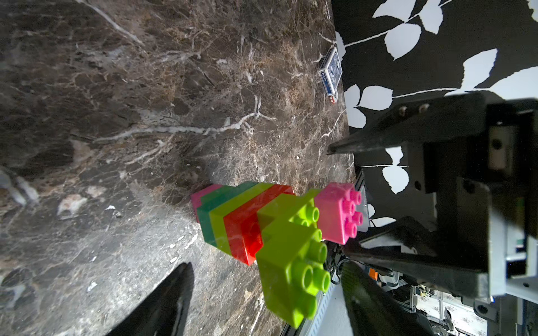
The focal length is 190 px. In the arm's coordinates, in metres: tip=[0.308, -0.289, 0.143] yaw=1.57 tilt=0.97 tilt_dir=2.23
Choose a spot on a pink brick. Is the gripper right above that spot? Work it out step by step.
Pink brick: at (337, 200)
Where the gripper would land: (264, 269)
Error right in the image ≈ 0.055 m
Error up in the image ≈ 0.028 m
Image right, in the arm's axes = (cos(yaw), sin(yaw)) = (cos(1.57), sin(1.57)) = (0.001, 1.000)
Image up, in the arm's axes = (-sin(yaw), cos(yaw)) = (-1.000, 0.001)
Move = error right × image right + error up × image up = 0.055 × (0.001, 1.000) + 0.028 × (-1.000, 0.001) = (-0.028, 0.055) m
Goal = tip + move = (0.308, -0.289) + (-0.028, 0.055) = (0.280, -0.234) m
Distance to move = √((-0.028)² + 0.055²) = 0.062 m
Lined up (within 0.02 m)? 0.062 ≥ 0.02, so no
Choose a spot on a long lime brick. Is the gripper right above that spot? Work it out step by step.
Long lime brick: at (217, 214)
Where the gripper would land: (264, 269)
Error right in the image ≈ 0.013 m, ignoring height (the point only appears left of the landing spot because of the viewpoint)
Error up in the image ≈ 0.017 m
Image right, in the arm's axes = (cos(yaw), sin(yaw)) = (cos(1.57), sin(1.57)) = (0.001, 1.000)
Image up, in the arm's axes = (-sin(yaw), cos(yaw)) = (-1.000, 0.001)
Move = error right × image right + error up × image up = 0.013 × (0.001, 1.000) + 0.017 × (-1.000, 0.001) = (-0.017, 0.013) m
Goal = tip + move = (0.308, -0.289) + (-0.017, 0.013) = (0.291, -0.276) m
Distance to move = √((-0.017)² + 0.013²) = 0.021 m
Lined up (within 0.02 m)? 0.021 ≥ 0.02, so no
